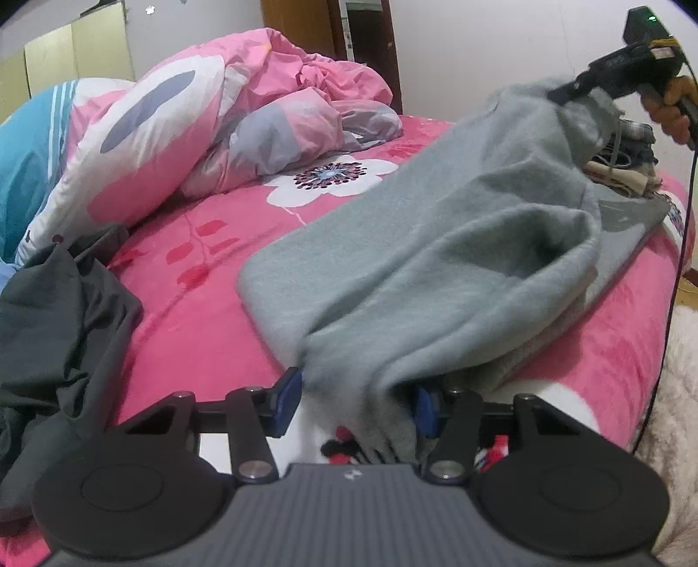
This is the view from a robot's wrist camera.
The picture puts the pink floral blanket at (210, 279) at a depth of 13.0 inches.
Of pixel (168, 227) and pixel (535, 71), the one with the larger depth is pixel (535, 71).
Ranking pixel (199, 52) and pixel (464, 67) by depth, the farther comes out as pixel (464, 67).
